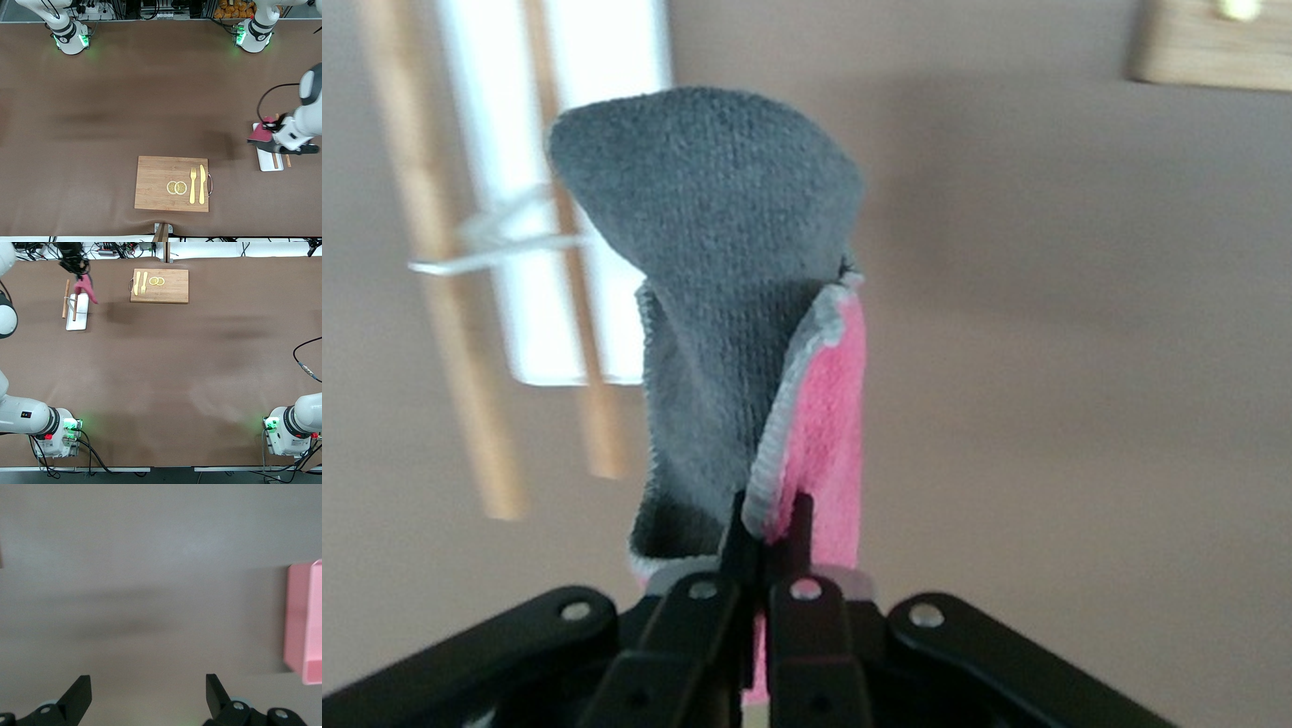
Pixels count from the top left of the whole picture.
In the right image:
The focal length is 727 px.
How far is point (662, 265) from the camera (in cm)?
15.3
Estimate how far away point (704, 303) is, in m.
0.153
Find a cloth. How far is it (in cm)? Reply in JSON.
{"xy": [722, 265], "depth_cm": 15.1}
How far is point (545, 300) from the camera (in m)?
0.420
